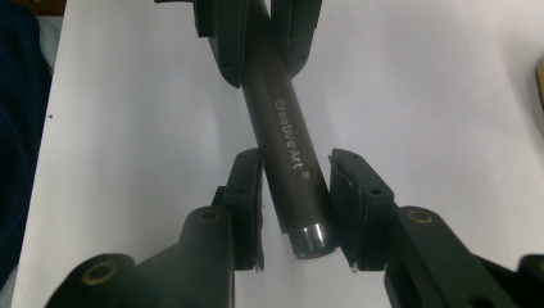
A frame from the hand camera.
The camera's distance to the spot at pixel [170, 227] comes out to 134 millimetres.
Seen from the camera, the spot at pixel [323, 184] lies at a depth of 81 millimetres.
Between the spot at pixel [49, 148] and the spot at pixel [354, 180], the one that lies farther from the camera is the spot at pixel [49, 148].
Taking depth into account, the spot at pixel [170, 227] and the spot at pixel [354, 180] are 96 millimetres apart.
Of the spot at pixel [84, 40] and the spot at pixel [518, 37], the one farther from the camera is the spot at pixel [518, 37].
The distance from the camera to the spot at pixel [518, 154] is 170 millimetres.
